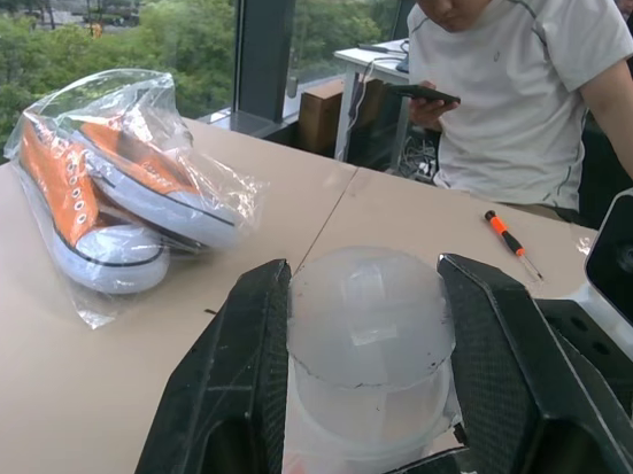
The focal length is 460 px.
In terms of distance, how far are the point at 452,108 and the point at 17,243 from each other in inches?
29.64

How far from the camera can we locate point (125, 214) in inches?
15.09

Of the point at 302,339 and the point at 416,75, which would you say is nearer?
the point at 302,339

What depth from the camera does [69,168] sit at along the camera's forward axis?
40.2 centimetres

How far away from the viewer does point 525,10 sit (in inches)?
32.90

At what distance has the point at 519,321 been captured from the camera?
6.8cm

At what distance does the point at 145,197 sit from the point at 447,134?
773mm

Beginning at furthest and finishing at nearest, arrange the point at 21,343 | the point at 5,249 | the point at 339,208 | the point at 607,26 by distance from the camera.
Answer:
1. the point at 607,26
2. the point at 339,208
3. the point at 5,249
4. the point at 21,343

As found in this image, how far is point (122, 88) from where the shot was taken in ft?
1.558

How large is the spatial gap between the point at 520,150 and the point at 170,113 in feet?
2.440

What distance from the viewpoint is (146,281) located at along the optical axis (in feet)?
1.222

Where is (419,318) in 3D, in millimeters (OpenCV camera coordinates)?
(22, 17, 95)

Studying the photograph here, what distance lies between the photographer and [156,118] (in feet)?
1.476

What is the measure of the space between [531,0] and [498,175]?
0.336 m

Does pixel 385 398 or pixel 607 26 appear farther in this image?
pixel 607 26

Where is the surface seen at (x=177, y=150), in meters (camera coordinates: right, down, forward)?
(-0.127, -0.079, 0.417)

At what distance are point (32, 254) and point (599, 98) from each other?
0.951 metres

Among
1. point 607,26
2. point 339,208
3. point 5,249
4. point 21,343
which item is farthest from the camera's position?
point 607,26

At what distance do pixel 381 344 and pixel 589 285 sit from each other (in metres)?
0.109

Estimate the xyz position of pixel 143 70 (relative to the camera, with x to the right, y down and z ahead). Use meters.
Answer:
(-0.197, -0.190, 0.518)

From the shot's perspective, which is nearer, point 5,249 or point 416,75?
point 5,249

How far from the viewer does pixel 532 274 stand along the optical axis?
487 mm

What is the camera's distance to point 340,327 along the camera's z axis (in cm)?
9.6
